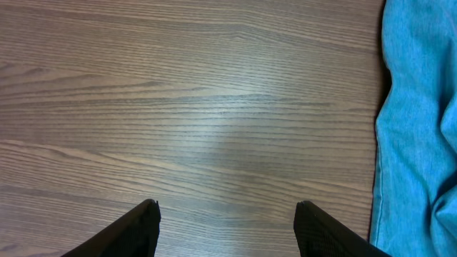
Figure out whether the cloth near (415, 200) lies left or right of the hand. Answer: right
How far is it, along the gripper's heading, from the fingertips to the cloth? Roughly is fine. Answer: About 192 mm.
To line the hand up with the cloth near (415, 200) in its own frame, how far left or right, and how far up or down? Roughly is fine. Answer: Right by 276 mm; down by 167 mm.
